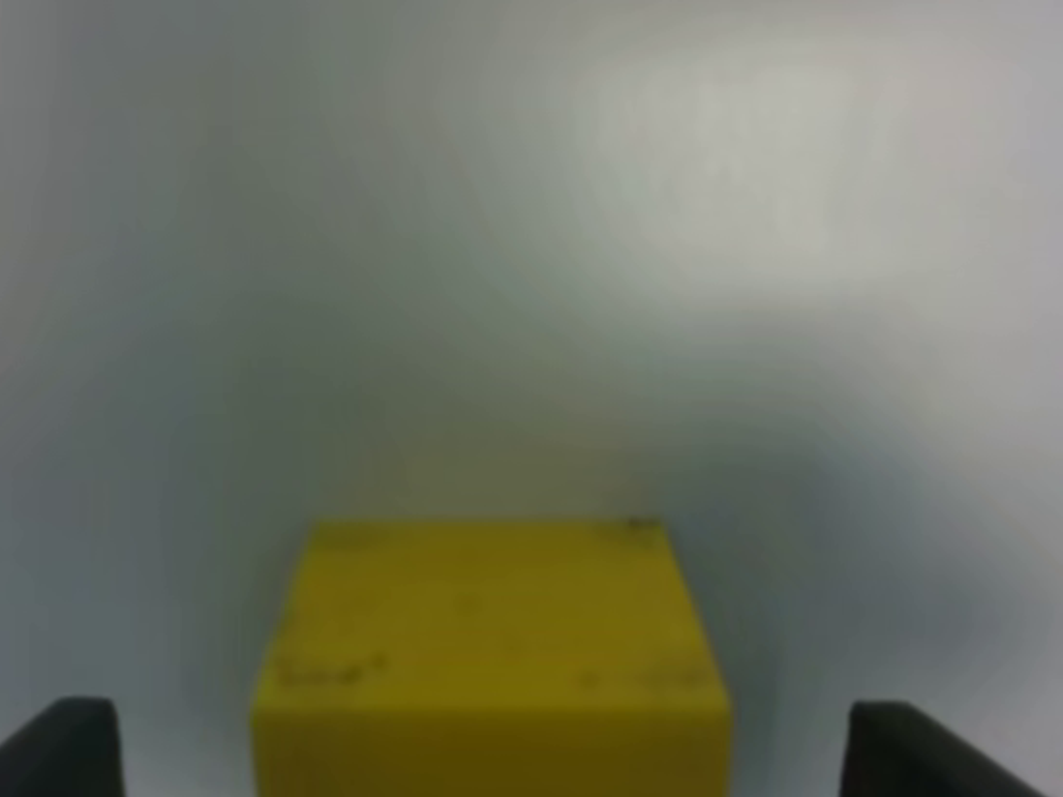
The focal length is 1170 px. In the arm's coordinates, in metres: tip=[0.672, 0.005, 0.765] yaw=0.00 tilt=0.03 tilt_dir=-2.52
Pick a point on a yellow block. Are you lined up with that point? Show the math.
Yellow block: pixel (492, 714)
Where the gripper would land: (485, 742)
Offset right in the image ≈ 0.001 m
Offset up in the image ≈ 0.014 m
Image right, in the arm's axes = (cos(yaw), sin(yaw)) = (cos(0.00), sin(0.00)) = (1.000, 0.000)
Image up, in the arm's axes = (-sin(yaw), cos(yaw)) = (0.000, 1.000)
Move = offset right × image right + offset up × image up = 0.001 × (1.000, 0.000) + 0.014 × (0.000, 1.000) = (0.001, 0.014) m
Goal = tip + move = (0.672, 0.005) + (0.001, 0.014) = (0.673, 0.019) m
Distance to move = √(0.001² + 0.014²) = 0.014 m
Lined up (within 0.02 m)? 0.014 < 0.02, so yes
